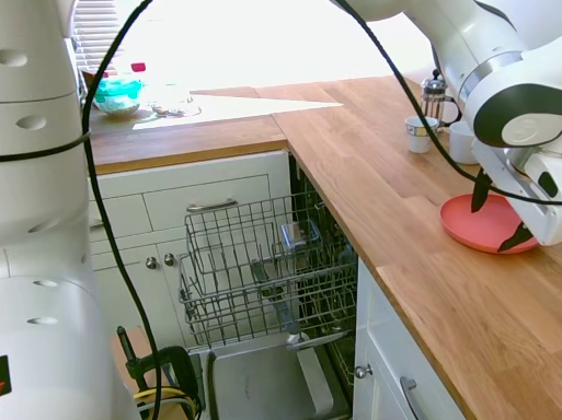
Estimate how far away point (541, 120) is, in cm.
43.5
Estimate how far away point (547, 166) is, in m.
0.508
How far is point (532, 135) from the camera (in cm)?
45.0
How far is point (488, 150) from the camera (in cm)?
63.0
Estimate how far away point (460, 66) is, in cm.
47.5
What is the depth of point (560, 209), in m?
0.516
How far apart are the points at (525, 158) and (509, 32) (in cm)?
15.0
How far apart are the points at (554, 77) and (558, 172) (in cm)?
12.9
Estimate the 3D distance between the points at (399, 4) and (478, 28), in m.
0.198
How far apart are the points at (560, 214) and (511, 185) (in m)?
0.096
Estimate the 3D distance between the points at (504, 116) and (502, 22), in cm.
13.1
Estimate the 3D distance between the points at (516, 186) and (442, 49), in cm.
21.9
